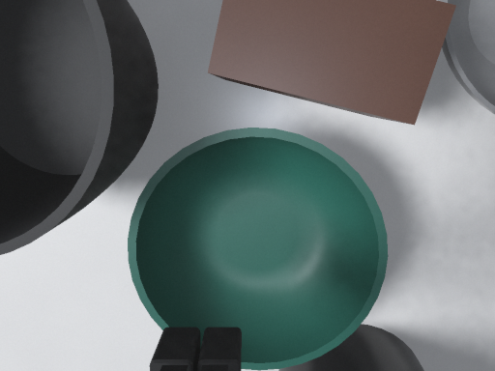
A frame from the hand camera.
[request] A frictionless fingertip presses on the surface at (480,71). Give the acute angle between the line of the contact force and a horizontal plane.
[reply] 51 degrees
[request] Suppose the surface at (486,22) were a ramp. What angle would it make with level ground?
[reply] 0 degrees
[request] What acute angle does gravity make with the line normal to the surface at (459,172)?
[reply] 0 degrees
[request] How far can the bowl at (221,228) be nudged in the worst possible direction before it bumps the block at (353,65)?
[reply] 1.1 centimetres
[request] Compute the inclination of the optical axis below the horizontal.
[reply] 77 degrees
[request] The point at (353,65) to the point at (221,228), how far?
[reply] 8.5 centimetres
